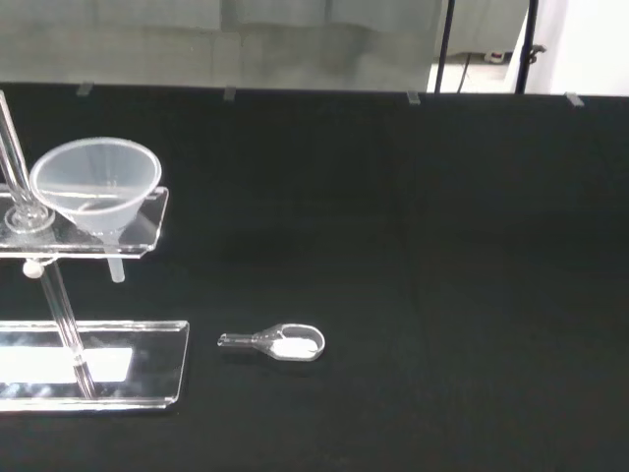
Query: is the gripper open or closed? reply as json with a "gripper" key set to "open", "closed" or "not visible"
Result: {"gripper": "not visible"}
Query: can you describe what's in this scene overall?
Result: a black surface holds a clear plastic stand on the left, with a translucent white funnel sitting in its upper shelf. a small clear scoop-shaped item lies on the surface to the right of the stand. behind the black surface there's a grey backdrop, with a bright area and some dark poles at the top right.
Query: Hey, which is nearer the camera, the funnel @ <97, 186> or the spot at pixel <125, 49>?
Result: The funnel @ <97, 186>.
